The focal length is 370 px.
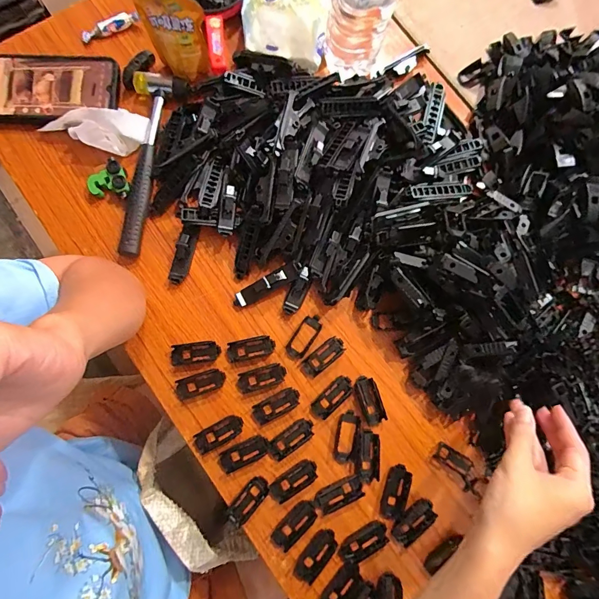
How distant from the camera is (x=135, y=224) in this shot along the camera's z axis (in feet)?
1.32

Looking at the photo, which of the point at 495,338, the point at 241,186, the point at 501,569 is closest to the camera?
the point at 501,569

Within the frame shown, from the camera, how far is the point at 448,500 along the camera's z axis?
0.38 m

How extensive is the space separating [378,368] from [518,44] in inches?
17.38

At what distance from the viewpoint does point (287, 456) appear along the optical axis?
38.3cm

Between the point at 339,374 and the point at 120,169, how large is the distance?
0.33 meters

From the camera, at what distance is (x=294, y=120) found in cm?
39.4

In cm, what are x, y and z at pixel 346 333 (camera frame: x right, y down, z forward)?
(5.2, 3.8, 40.8)

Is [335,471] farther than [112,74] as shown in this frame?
No

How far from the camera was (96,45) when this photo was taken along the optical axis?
1.504ft

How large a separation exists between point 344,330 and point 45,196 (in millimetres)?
375

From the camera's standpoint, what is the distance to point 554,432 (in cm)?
32.2

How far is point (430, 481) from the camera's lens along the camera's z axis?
38.6 centimetres

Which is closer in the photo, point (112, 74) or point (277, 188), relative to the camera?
point (277, 188)

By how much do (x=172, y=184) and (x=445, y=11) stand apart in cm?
42.3

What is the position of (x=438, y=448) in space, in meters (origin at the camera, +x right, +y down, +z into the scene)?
(0.147, 0.157, 0.392)

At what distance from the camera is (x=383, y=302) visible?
0.41 m

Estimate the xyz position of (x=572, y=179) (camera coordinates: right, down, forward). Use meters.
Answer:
(0.299, -0.131, 0.405)

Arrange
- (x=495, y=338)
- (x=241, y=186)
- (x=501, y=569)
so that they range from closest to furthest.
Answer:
(x=501, y=569) → (x=495, y=338) → (x=241, y=186)

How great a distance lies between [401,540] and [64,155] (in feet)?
1.82

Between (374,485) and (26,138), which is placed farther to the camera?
(26,138)

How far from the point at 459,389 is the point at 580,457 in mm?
112

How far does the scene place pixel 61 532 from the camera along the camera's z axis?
26.5 cm
